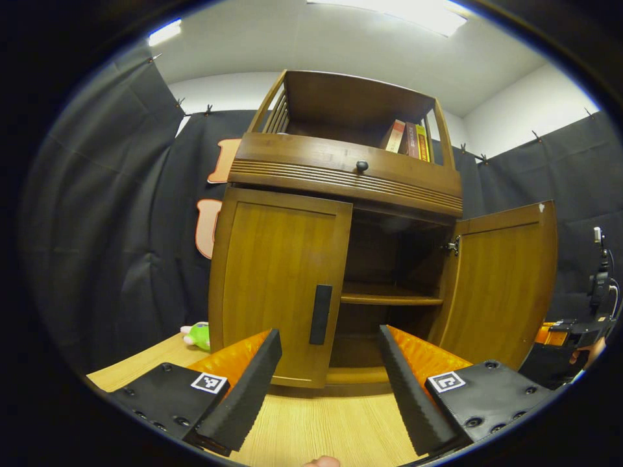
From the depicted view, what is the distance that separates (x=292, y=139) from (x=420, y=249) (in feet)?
1.73

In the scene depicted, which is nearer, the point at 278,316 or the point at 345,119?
the point at 278,316

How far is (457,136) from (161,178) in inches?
87.14

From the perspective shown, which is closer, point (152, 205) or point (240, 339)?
point (240, 339)

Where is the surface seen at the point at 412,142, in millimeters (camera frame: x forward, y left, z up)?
(595, -342, 364)

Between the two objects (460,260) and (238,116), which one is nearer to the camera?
(460,260)

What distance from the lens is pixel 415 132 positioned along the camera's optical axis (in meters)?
0.61

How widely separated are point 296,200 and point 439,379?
41.0 centimetres

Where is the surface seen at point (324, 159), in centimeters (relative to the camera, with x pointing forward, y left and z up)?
(43.3, -2.6, 18.7)

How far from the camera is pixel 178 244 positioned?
93.5 centimetres

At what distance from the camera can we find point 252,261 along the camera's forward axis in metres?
0.41

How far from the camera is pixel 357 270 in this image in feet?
2.51

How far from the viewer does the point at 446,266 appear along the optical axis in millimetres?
432

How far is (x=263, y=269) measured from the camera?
413 mm

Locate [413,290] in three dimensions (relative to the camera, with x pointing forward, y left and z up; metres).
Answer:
(0.569, -0.313, -0.202)

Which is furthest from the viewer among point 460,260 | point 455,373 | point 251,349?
point 460,260

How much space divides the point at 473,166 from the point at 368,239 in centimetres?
100.2

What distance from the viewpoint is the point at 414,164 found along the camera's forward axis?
1.433ft

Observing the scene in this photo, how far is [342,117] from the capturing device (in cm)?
80.1

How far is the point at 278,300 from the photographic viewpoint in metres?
0.41

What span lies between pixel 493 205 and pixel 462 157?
410 mm

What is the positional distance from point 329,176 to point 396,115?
61.8 cm

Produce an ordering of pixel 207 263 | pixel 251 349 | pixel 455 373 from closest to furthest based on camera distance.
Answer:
pixel 455 373
pixel 251 349
pixel 207 263
